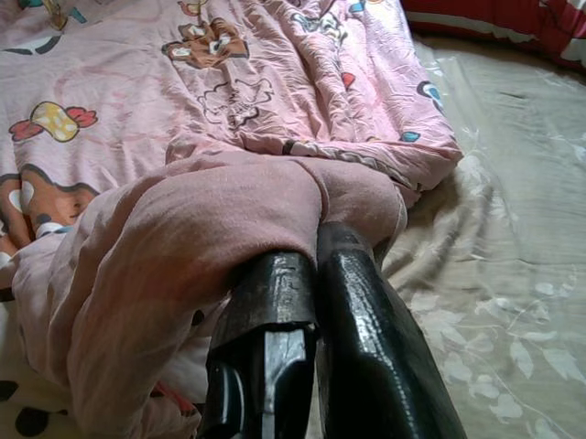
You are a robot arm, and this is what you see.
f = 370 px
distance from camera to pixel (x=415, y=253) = 0.428 m.
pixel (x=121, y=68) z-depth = 0.613 m.
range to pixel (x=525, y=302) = 0.401 m.
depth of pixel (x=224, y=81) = 0.624 m.
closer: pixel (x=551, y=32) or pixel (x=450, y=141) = Pixel (x=450, y=141).
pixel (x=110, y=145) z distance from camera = 0.478 m.
